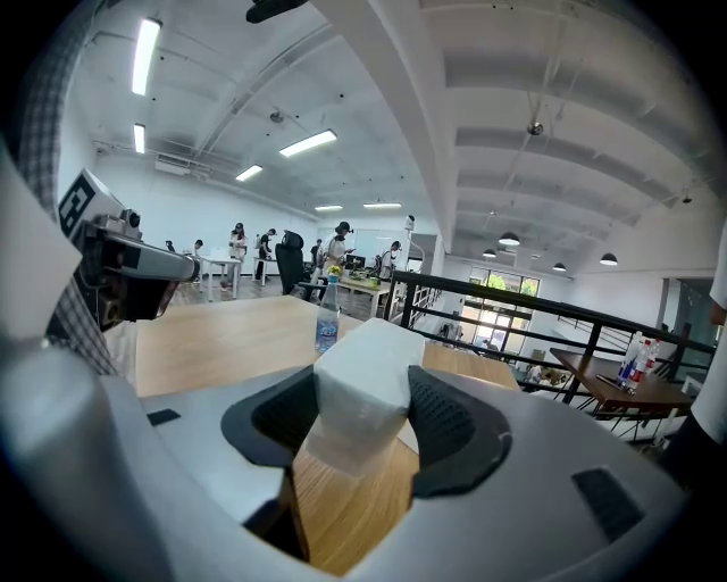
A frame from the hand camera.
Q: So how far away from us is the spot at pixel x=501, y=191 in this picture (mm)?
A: around 3197 millimeters
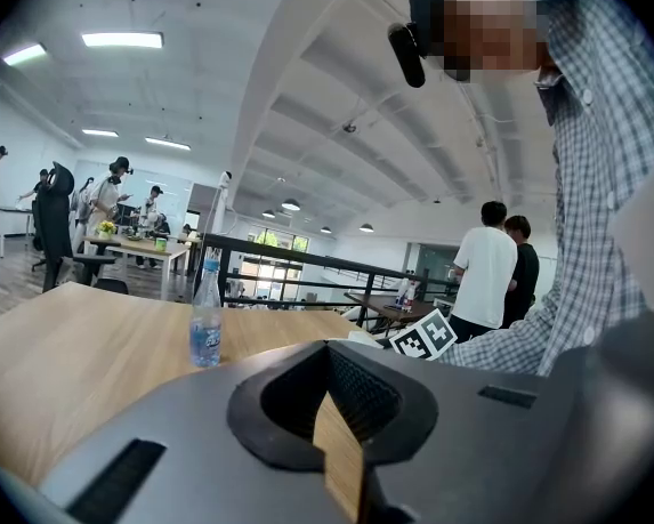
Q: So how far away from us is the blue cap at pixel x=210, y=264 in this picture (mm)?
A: around 297 millimeters
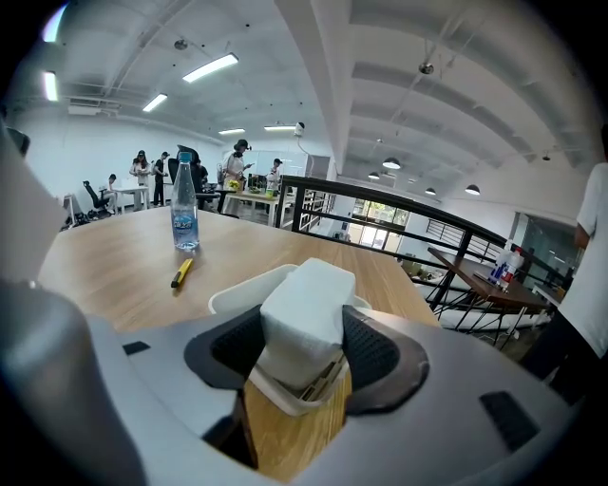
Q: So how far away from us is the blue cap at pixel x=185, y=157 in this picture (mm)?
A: around 239 millimeters
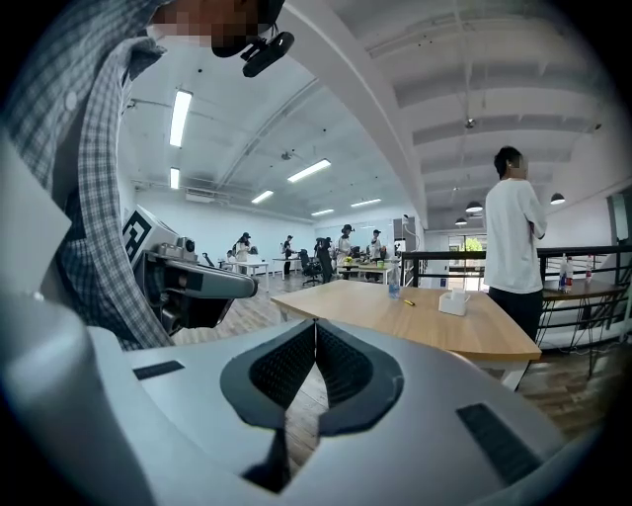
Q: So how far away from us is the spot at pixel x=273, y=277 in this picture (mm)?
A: around 5544 millimeters
